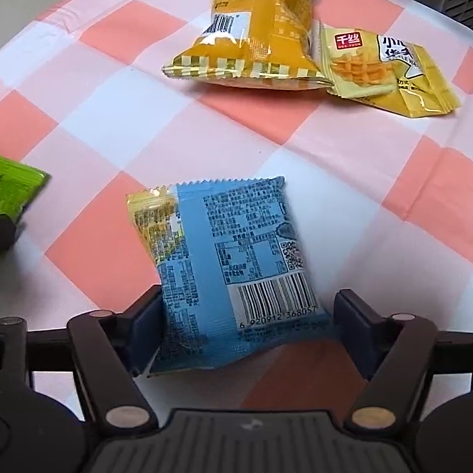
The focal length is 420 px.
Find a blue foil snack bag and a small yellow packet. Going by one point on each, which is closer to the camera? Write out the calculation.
Blue foil snack bag: at (221, 242), depth ≈ 14.3 cm
Small yellow packet: at (376, 70), depth ≈ 21.2 cm
Comparison: 14.3 < 21.2
Closer: blue foil snack bag
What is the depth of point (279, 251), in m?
0.146
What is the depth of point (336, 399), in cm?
14.4
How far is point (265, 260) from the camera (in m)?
0.144
